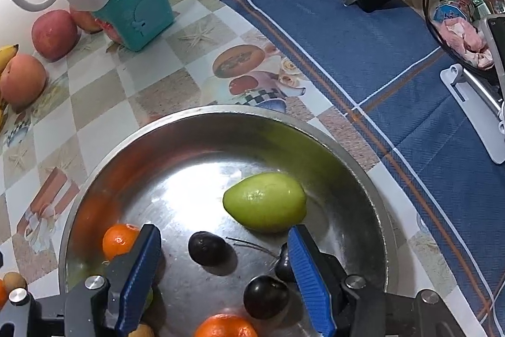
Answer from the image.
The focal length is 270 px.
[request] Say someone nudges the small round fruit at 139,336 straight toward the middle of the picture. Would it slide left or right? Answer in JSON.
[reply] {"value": "right"}
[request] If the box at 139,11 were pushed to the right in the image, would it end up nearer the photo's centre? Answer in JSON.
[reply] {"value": "yes"}
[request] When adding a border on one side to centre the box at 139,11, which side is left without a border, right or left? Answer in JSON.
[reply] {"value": "right"}
